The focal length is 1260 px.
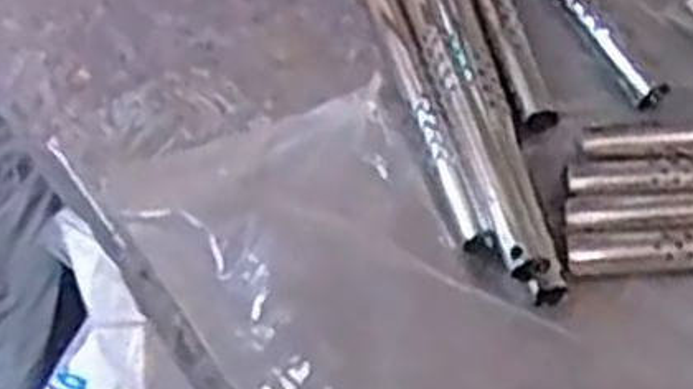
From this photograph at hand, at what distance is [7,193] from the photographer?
2.275 ft

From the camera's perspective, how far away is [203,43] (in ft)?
1.304

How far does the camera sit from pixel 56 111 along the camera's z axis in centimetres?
38.5

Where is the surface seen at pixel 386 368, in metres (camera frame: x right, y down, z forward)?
(0.011, 0.045, 0.326)

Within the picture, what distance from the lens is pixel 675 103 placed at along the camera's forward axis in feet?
1.227

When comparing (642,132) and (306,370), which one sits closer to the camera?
(306,370)

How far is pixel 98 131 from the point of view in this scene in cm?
38.1

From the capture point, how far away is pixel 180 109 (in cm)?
38.5

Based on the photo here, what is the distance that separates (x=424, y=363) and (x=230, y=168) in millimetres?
76

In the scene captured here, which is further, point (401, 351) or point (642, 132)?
point (642, 132)

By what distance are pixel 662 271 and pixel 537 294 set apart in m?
0.036

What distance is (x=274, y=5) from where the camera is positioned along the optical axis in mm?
409

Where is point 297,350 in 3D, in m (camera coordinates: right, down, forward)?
(-0.012, 0.040, 0.322)

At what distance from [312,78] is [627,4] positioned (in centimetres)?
10.4

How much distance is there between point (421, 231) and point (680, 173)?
0.257 ft

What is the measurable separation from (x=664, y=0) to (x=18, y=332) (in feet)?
1.640

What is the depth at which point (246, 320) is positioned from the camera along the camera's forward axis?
1.048 feet

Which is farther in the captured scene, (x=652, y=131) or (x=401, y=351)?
(x=652, y=131)

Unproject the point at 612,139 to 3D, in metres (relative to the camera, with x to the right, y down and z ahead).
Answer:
(0.079, -0.016, 0.369)

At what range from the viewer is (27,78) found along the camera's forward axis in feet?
1.291

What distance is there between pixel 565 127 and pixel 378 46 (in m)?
0.064
